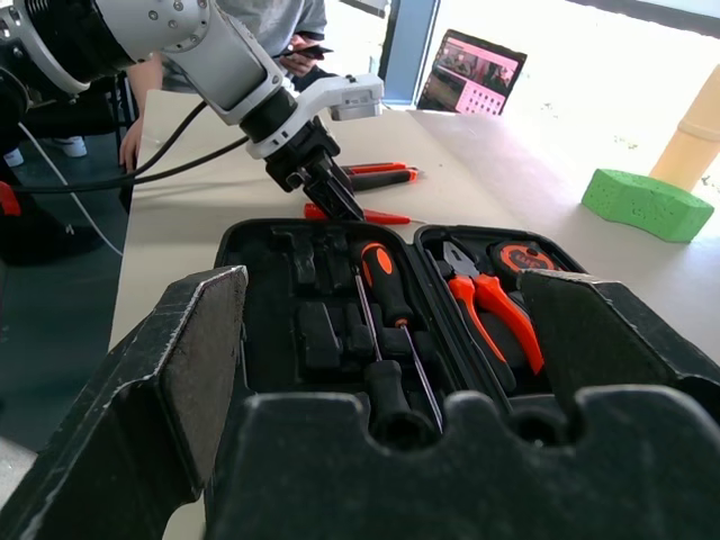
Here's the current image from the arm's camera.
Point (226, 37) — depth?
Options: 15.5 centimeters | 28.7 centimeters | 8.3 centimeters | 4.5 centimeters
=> 28.7 centimeters
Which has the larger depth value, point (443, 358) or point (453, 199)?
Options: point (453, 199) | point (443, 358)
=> point (453, 199)
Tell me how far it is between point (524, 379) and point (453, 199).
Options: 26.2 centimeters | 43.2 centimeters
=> 26.2 centimeters
